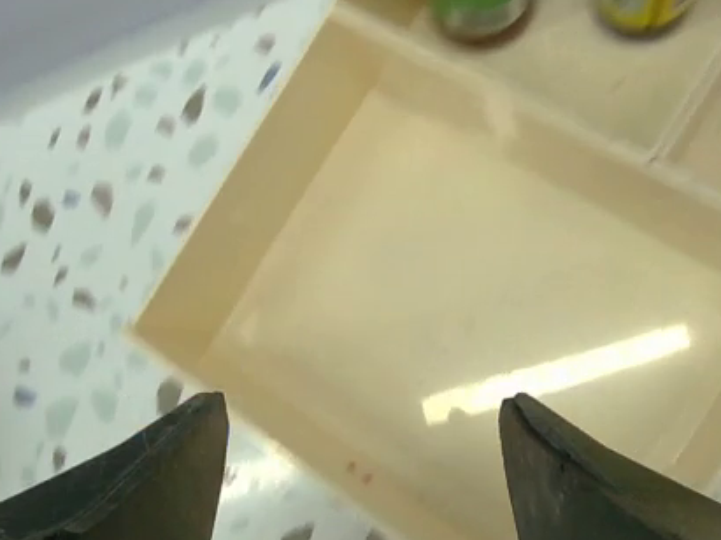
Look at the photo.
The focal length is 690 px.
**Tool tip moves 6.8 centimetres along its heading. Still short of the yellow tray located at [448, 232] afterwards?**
yes

